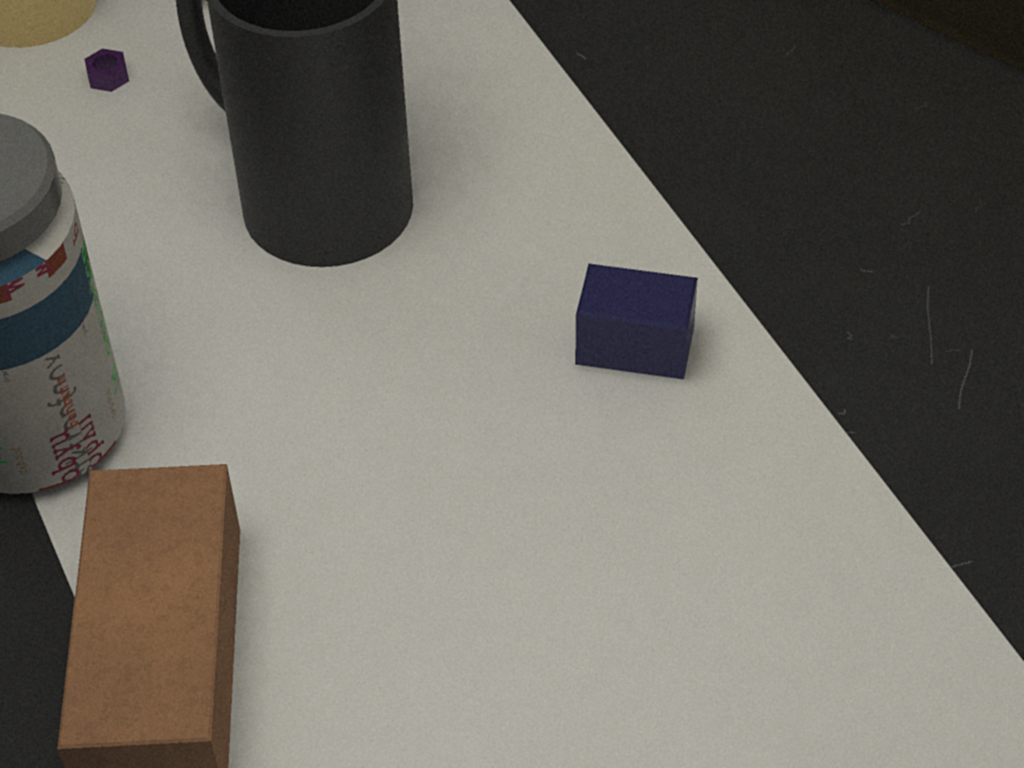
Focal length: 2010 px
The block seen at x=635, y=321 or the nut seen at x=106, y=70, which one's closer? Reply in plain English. Should be the block.
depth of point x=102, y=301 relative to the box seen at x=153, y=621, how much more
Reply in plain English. Point x=102, y=301 is farther by 13.9 cm.
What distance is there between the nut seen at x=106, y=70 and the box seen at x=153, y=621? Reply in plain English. My estimate is 29.5 cm.
